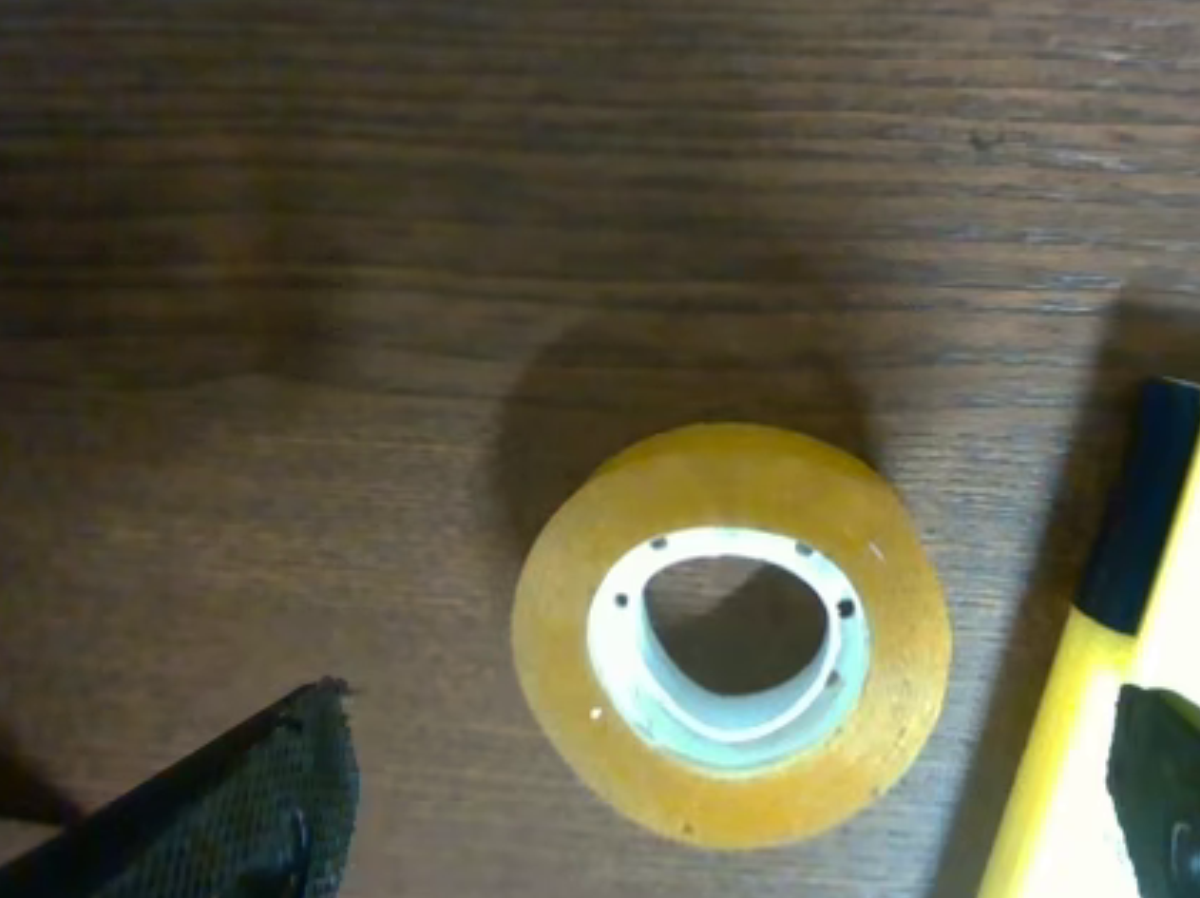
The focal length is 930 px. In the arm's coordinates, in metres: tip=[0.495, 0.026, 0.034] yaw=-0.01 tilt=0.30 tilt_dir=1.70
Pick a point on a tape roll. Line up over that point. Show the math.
Tape roll: pixel (733, 771)
Where the gripper would land: (753, 592)
Offset right in the image ~ -0.002 m
Offset up in the image ~ -0.019 m
Image right, in the arm's axes = (cos(yaw), sin(yaw)) = (cos(-0.01), sin(-0.01)) = (1.000, -0.010)
Image up, in the arm's axes = (-sin(yaw), cos(yaw)) = (0.010, 1.000)
Move = offset right * image right + offset up * image up = -0.002 * (1.000, -0.010) + (-0.019) * (0.010, 1.000) = (-0.002, -0.019) m
Target = tip + move = (0.495, 0.026) + (-0.002, -0.019) = (0.493, 0.007) m
Distance to move = sqrt((-0.002)**2 + (-0.019)**2) = 0.019 m
Already lined up (within 0.02 m)? 0.019 < 0.02, so yes
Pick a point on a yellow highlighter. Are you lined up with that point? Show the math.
Yellow highlighter: pixel (1178, 600)
Where the gripper would land: (753, 592)
Offset right in the image ~ 0.055 m
Offset up in the image ~ 0.006 m
Image right, in the arm's axes = (cos(yaw), sin(yaw)) = (cos(-0.01), sin(-0.01)) = (1.000, -0.010)
Image up, in the arm's axes = (-sin(yaw), cos(yaw)) = (0.010, 1.000)
Move = offset right * image right + offset up * image up = 0.055 * (1.000, -0.010) + 0.006 * (0.010, 1.000) = (0.055, 0.005) m
Target = tip + move = (0.495, 0.026) + (0.055, 0.005) = (0.550, 0.031) m
Distance to move = sqrt(0.055**2 + 0.005**2) = 0.055 m
Lined up (within 0.02 m)? 0.055 >= 0.02, so no
